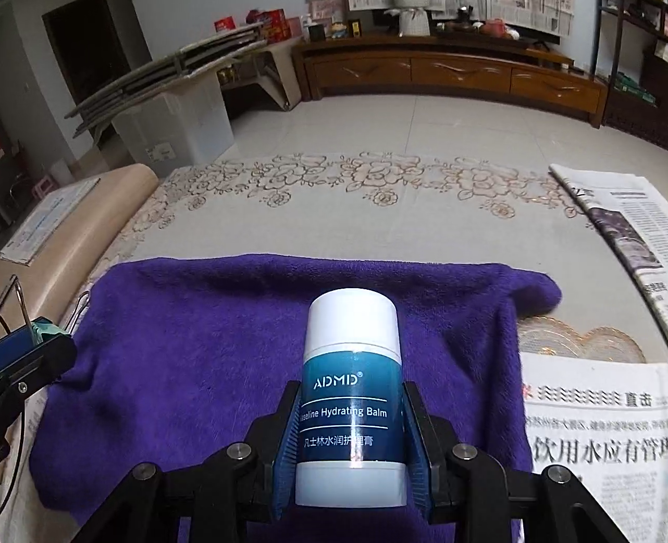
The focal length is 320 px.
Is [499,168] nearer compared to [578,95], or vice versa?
[499,168]

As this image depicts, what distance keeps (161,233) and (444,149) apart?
1.140 meters

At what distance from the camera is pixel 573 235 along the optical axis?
0.233 metres

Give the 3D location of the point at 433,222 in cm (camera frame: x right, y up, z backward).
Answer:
(8.5, 4.3, -26.7)

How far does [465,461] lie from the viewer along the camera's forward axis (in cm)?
6.4

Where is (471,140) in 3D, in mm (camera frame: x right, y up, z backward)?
(572, 572, -1201)

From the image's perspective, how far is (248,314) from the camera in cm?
22.6

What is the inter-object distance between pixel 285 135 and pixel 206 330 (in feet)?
4.791

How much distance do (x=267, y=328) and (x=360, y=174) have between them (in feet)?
0.661

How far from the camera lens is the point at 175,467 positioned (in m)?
0.156

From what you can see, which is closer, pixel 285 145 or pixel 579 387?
pixel 579 387

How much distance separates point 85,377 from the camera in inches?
7.95

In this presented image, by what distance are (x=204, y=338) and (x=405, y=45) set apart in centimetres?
185.7

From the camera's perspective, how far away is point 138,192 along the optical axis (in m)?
0.401

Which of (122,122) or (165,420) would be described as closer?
(165,420)

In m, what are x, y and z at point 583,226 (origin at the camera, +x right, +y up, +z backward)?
(0.237, 0.051, -0.239)

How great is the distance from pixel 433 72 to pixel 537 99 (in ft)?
1.989

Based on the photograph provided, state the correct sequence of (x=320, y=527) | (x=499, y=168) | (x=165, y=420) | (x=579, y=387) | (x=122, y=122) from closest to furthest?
(x=320, y=527) → (x=579, y=387) → (x=165, y=420) → (x=499, y=168) → (x=122, y=122)

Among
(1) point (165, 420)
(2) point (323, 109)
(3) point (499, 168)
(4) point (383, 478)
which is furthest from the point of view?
(2) point (323, 109)

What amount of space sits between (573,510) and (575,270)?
0.228m

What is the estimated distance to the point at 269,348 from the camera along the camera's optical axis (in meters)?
0.204

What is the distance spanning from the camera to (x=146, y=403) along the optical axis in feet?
0.623

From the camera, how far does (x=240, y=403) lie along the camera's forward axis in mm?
181
